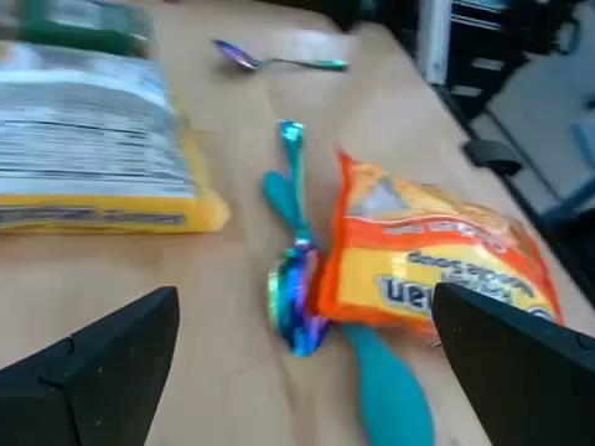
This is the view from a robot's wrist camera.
[request] If the iridescent spoon seen at (x=251, y=63) and the teal spoon seen at (x=393, y=403) swapped places, would the iridescent spoon seen at (x=251, y=63) end up farther right in the picture?
A) yes
B) no
[reply] A)
[request] If this photo were flipped top to bottom, would the iridescent spoon seen at (x=251, y=63) appear to the left or right of the teal spoon seen at (x=393, y=403)?
A) left
B) right
[reply] A)
[request] If the iridescent spoon seen at (x=251, y=63) and the teal spoon seen at (x=393, y=403) were towed in a line straight toward the camera, would the iridescent spoon seen at (x=251, y=63) be in front?
A) no
B) yes
[reply] A)
[request] Viewed upside down, would the teal spoon seen at (x=393, y=403) look lower in the photo than the iridescent spoon seen at (x=251, y=63)?
A) no
B) yes
[reply] A)
[request] If this image loads line by line from the top down, which of the iridescent spoon seen at (x=251, y=63) or the teal spoon seen at (x=393, y=403) appears on screen first?
A) the iridescent spoon
B) the teal spoon
[reply] A)
